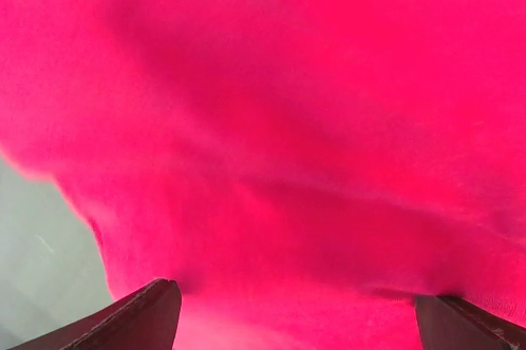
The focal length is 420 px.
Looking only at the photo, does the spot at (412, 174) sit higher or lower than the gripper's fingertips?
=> higher
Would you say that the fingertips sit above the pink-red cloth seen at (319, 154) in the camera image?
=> no
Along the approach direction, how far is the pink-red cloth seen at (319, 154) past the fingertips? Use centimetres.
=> ~2.1 cm
